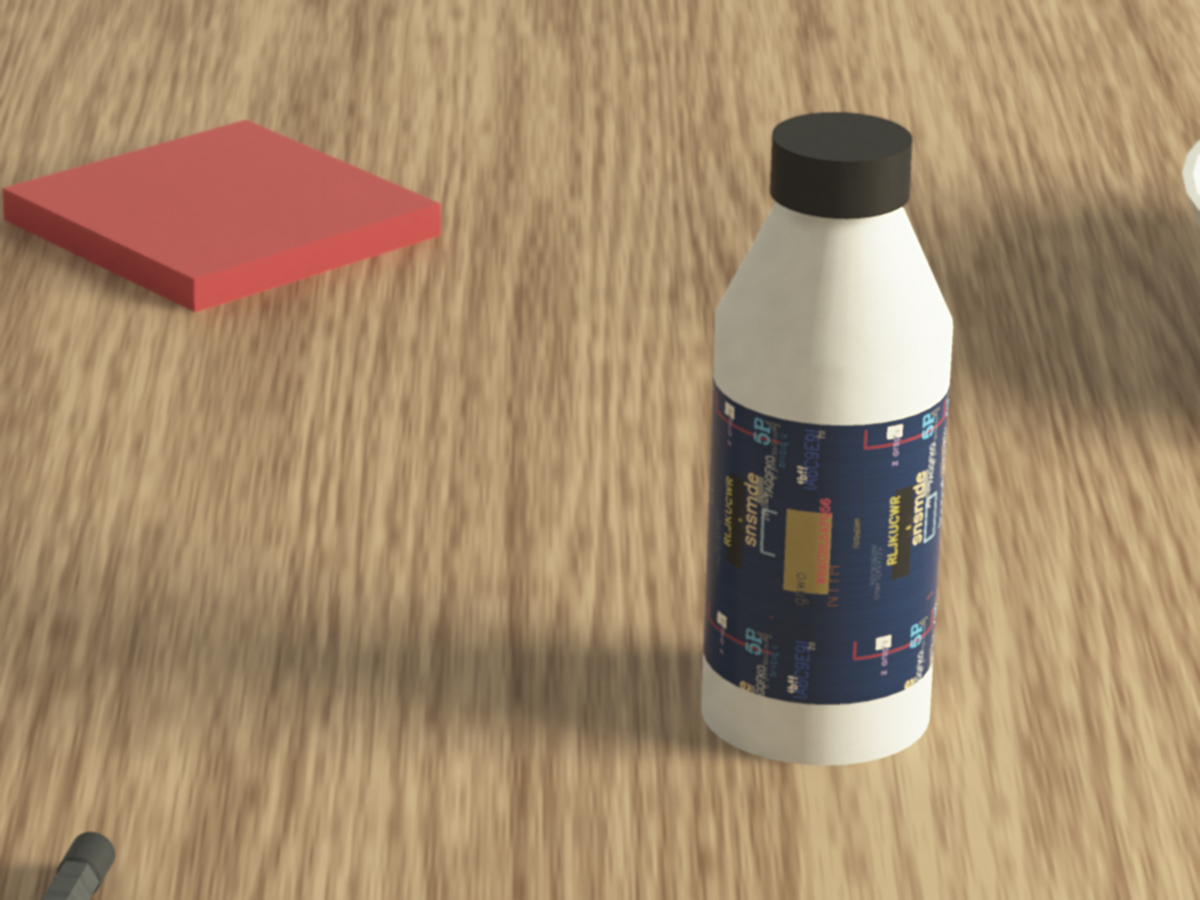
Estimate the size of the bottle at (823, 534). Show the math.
Actual size: about 14.4 cm
Opposite edges: (814, 764), (842, 112)
Size in the image = sqrt((842 - 814)^2 + (764 - 112)^2) = 653 px
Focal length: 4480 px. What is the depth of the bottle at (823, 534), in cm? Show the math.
Distance = focal length * actual size / size in the image = 4480 * 14.4 / 653 = 98.8 cm
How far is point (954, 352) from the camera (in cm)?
119.6
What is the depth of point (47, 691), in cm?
100.8
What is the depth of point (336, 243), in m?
1.237
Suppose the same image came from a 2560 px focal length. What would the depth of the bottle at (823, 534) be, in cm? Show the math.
Distance = focal length * actual size / size in the image = 2560 * 14.4 / 653 = 56.5 cm
